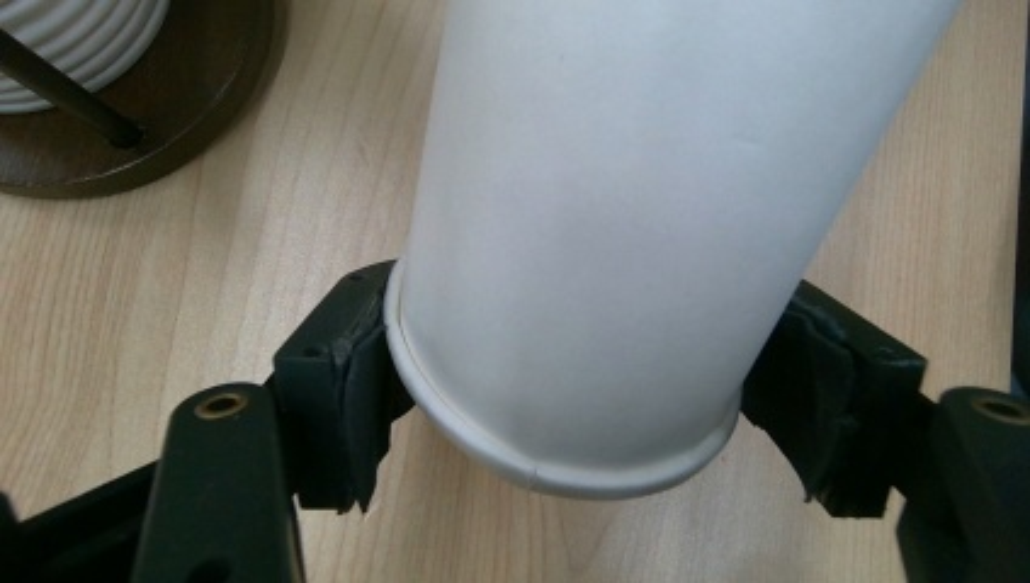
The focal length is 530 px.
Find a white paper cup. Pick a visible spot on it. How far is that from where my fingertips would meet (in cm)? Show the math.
Where the fingertips would meet: pixel (561, 300), depth ~ 11.2 cm
White paper cup: pixel (657, 127), depth ~ 4.4 cm
Ahead = object depth - fingertip depth = 4.4 - 11.2 = -6.8 cm
Right of the fingertips ~ 0.2 cm
Down from the fingertips ~ -1.6 cm
Total distance = sqrt(ahead**2 + right**2 + down**2) = sqrt((-6.8)**2 + 0.2**2 + (-1.6)**2) = 7.0 cm
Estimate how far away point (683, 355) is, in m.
0.056
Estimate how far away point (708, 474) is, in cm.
14.8
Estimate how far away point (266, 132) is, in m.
0.149
